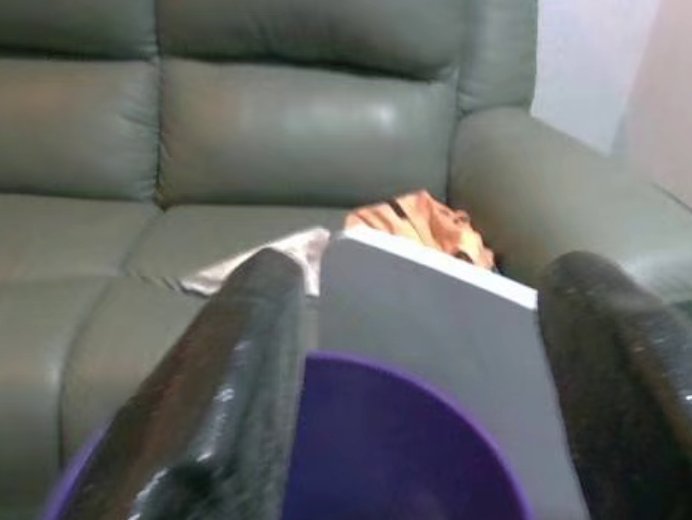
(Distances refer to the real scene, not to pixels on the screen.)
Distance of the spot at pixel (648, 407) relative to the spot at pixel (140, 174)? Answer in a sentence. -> The segment joining the spot at pixel (140, 174) and the spot at pixel (648, 407) has a length of 103.8 cm.
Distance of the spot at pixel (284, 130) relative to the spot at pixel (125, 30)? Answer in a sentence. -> The segment joining the spot at pixel (125, 30) and the spot at pixel (284, 130) has a length of 30.4 cm.
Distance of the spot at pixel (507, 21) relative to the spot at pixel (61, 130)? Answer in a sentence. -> The segment joining the spot at pixel (61, 130) and the spot at pixel (507, 21) has a length of 79.3 cm.
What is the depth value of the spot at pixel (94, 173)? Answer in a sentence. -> The image puts the spot at pixel (94, 173) at a depth of 99.6 cm.
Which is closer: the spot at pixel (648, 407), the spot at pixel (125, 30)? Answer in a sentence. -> Of the spot at pixel (648, 407) and the spot at pixel (125, 30), the shallower in depth is the spot at pixel (648, 407).
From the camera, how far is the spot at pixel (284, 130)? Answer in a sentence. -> The spot at pixel (284, 130) is at a depth of 100.0 cm.
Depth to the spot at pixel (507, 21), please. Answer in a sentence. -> In this image, the depth of the spot at pixel (507, 21) is roughly 107.2 cm.
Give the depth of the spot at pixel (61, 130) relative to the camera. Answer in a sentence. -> Measured from the camera, the spot at pixel (61, 130) is 98.0 cm away.
